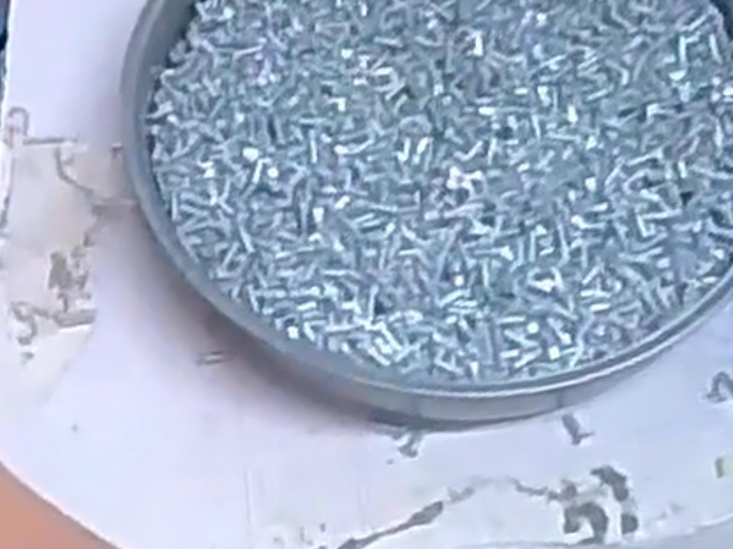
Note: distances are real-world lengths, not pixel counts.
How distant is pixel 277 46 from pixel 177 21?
0.023 m

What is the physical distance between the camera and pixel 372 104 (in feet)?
0.986

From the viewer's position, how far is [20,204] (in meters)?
0.298

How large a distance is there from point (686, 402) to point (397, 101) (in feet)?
0.296

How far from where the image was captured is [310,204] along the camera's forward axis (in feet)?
0.937

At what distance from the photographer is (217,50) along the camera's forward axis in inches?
11.84

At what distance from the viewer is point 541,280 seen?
273mm

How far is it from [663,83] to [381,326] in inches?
3.39

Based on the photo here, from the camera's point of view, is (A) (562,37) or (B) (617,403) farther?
(A) (562,37)

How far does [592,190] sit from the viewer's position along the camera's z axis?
285 millimetres

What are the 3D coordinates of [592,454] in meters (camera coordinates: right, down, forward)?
(0.045, 0.036, 0.271)

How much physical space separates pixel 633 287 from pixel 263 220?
7.6 centimetres

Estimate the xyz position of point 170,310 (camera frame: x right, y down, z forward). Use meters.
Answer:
(-0.041, 0.008, 0.284)

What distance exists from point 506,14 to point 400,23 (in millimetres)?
24

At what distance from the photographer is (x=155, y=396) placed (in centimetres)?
27.8

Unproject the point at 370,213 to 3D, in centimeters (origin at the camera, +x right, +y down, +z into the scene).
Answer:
(0.1, -1.3, 28.6)

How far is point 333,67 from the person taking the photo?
0.994 ft

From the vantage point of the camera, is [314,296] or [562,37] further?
[562,37]

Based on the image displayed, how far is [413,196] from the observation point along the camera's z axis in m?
0.288

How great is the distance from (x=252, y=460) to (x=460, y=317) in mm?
50
